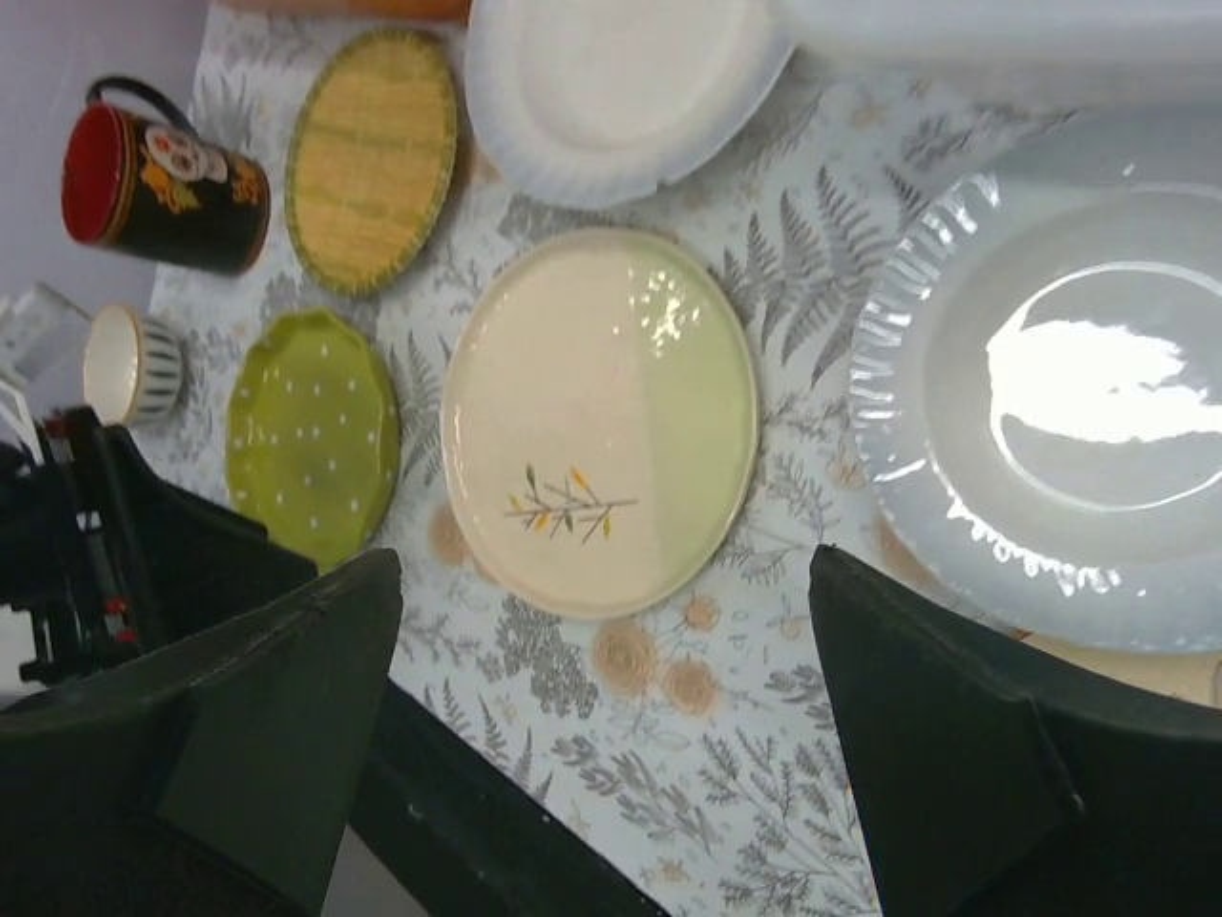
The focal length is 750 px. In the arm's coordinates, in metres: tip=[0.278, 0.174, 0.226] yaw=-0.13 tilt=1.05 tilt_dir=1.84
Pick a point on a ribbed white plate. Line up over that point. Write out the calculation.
Ribbed white plate: at (1070, 404)
Spot straight below the gripper: (892, 532)
Offset right in the picture ≈ 0.069 m
Offset up in the picture ≈ 0.049 m
Picture right, in the arm's axes = (cos(yaw), sin(yaw)) = (cos(-0.13), sin(-0.13)) = (0.992, -0.130)
Picture up, in the arm's axes = (-sin(yaw), cos(yaw)) = (0.130, 0.992)
Move = offset right × picture right + offset up × picture up = 0.069 × (0.992, -0.130) + 0.049 × (0.130, 0.992) = (0.075, 0.040) m
Goal = tip + move = (0.278, 0.174) + (0.075, 0.040) = (0.353, 0.214) m
Distance to move = √(0.075² + 0.040²) = 0.085 m
Already lined up (within 0.02 m)? 0.085 ≥ 0.02, so no
